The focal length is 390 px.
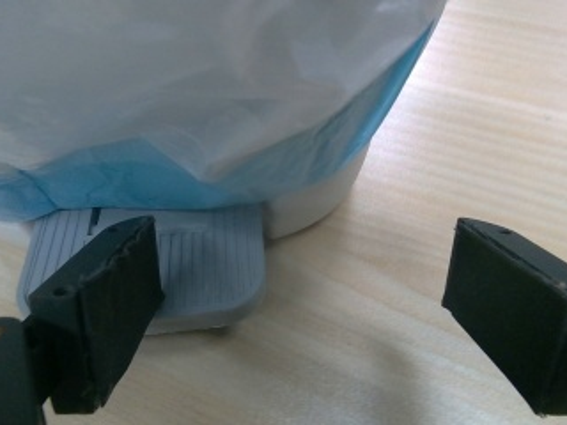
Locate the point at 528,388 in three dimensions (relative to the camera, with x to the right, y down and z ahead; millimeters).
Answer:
(44, 32, 70)

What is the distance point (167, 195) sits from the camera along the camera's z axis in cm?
10.0

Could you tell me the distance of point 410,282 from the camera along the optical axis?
13.9 cm

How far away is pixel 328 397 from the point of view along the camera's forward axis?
0.114 m

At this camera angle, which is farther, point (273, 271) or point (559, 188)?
point (559, 188)

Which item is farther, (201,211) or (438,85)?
(438,85)

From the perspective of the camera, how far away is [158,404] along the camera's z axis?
0.110 m

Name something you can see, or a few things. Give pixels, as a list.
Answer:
- grey ribbed plastic foot pedal (165,266)
- blue hem (135,174)

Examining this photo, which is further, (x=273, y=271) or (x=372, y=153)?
(x=372, y=153)

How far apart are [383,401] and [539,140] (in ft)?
0.486

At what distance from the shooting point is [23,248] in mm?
137

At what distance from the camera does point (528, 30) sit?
0.251 metres

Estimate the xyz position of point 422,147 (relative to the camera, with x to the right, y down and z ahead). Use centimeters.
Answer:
(6.4, -3.0, 18.0)

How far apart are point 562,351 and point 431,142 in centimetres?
13.3

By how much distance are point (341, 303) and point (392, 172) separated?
0.221 feet

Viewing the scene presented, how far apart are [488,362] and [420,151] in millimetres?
94

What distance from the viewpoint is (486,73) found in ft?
0.719

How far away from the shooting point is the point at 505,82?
215 millimetres
